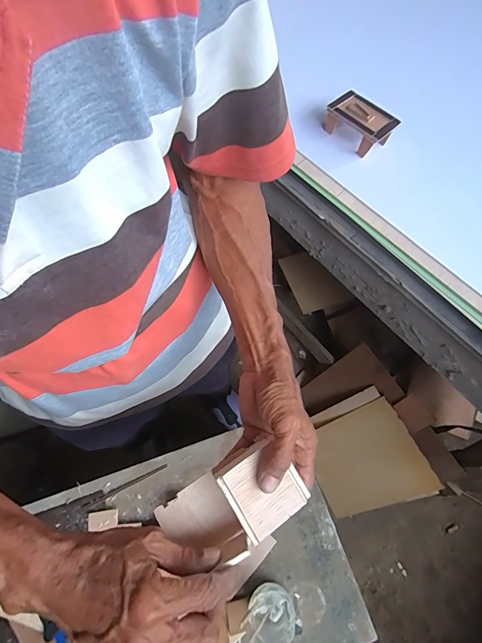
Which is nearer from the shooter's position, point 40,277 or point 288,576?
point 40,277

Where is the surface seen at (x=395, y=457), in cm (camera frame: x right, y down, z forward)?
(40.8, 36.0, 93.9)

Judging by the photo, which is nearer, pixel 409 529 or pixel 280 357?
pixel 280 357

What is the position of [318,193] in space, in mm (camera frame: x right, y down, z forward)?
(137, -226, 626)

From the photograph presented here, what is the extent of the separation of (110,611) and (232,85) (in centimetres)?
35.8

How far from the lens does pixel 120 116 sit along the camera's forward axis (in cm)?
18.4

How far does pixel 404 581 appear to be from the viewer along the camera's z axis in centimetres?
100.3

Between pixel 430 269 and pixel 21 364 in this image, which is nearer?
pixel 21 364

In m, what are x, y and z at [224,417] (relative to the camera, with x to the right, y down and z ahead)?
(-0.055, 0.310, 1.145)

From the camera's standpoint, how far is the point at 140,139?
0.645ft

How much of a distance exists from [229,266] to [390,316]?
441mm

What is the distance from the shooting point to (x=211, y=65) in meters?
0.230

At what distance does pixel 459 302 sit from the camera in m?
0.534

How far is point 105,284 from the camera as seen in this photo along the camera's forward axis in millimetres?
252

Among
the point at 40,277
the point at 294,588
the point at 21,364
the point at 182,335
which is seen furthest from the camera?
the point at 294,588

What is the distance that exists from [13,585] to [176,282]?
272 mm

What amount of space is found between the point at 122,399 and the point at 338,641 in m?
0.473

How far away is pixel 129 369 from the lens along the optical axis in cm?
37.5

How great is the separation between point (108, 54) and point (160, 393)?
392 mm

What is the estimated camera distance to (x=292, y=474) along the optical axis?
31.4 centimetres

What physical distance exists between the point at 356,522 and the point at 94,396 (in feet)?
3.271

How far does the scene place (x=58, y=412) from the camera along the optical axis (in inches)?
16.74

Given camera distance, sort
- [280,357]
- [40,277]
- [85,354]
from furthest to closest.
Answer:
[280,357] → [85,354] → [40,277]
